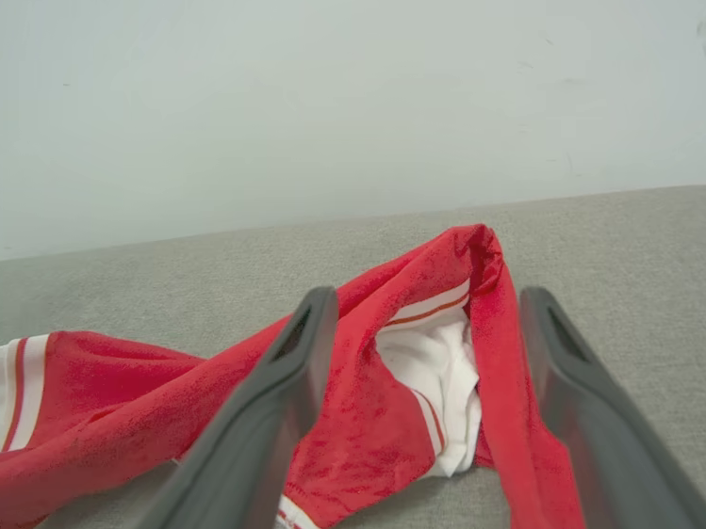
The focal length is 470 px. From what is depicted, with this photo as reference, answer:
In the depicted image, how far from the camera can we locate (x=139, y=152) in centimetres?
70.6

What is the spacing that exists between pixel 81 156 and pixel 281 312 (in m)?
0.529

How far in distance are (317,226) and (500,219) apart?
0.193 metres

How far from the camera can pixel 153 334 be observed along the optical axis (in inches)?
15.08

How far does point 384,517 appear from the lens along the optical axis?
0.219 metres

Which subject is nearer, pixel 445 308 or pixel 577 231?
pixel 445 308

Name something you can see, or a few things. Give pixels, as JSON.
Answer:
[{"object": "garment", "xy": [134, 400]}]

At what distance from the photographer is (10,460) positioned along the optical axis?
24.1 centimetres

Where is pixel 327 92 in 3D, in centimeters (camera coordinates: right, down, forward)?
(-3.1, -22.2, 60.7)

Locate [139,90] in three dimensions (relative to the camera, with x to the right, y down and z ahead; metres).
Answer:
(-0.280, -0.230, 0.653)

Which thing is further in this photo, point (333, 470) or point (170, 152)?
point (170, 152)

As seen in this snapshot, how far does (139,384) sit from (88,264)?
32.3 centimetres

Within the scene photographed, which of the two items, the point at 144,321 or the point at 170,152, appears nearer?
the point at 144,321

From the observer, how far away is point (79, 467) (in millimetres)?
241

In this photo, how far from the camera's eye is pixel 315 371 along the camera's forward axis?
3.62 inches

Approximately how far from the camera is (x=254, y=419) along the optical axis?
78 mm

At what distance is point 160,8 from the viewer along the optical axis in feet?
1.926

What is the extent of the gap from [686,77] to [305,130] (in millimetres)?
492
